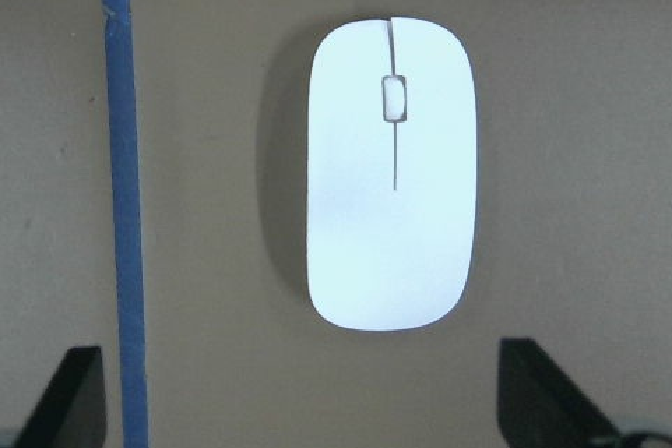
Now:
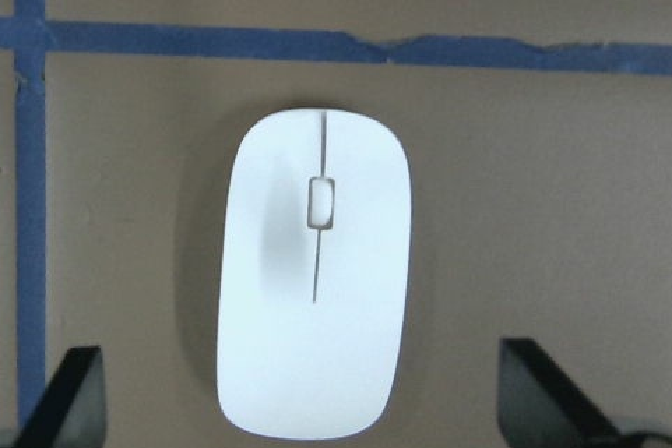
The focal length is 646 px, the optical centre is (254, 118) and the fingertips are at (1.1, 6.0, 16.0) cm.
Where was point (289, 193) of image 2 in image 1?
[364, 95]
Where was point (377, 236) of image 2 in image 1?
[447, 125]
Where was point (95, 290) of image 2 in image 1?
[185, 207]
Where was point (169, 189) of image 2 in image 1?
[249, 105]
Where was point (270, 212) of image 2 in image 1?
[348, 114]
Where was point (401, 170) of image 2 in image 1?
[463, 64]
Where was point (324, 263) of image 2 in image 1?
[401, 153]
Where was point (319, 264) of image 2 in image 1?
[397, 154]
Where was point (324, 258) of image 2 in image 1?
[401, 149]
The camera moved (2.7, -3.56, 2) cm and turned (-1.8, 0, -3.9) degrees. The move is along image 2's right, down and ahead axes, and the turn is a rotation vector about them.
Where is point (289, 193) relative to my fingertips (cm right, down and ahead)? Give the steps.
In image 1: (364, 95)
Lens distortion: small
Without the rotation = (364, 95) rotated by (1.8, 0, 3.9) degrees = (366, 82)
Parallax in y = 82 - 193 = -111 px
Pixels from centre = 82 - 118 = -36 px
Depth = (focal length * move down - pixels from centre * move ahead) / parallax = (646 * (-3.56) - (-36) * 2) / (-111) = (-2299.76 - (-72)) / (-111) = -2227.76 / (-111) = 20.1 cm
Right of the camera = (x - centre x) * depth / focal length = (289 - 254) * 20.1 / 646 = 1.1 cm
Down from the camera = (y - centre y) * depth / focal length = (193 - 118) * 20.1 / 646 = 2.3 cm
From the fingertips = (right, down, depth) - fingertips = (1.1, 2.3, 20.1) - (1.1, 6.0, 16.0) = (0.0, -3.7, 4.1) cm
Between the fingers? no
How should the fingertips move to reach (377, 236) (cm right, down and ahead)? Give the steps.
In image 1: (447, 125)
Lens distortion: small
Without the rotation = (447, 125) rotated by (1.8, 0, 3.9) degrees = (447, 118)
Parallax in y = 118 - 236 = -118 px
Pixels from centre = 118 - 118 = 0 px
Depth = (focal length * move down - pixels from centre * move ahead) / parallax = (646 * (-3.56) - 0 * 2) / (-118) = (-2299.76 - 0) / (-118) = -2299.76 / (-118) = 19.5 cm
Right of the camera = (x - centre x) * depth / focal length = (377 - 254) * 19.5 / 646 = 3.7 cm
Down from the camera = (y - centre y) * depth / focal length = (236 - 118) * 19.5 / 646 = 3.6 cm
From the fingertips = (right, down, depth) - fingertips = (3.7, 3.6, 19.5) - (1.1, 6.0, 16.0) = (2.6, -2.4, 3.5) cm
Between the fingers? no
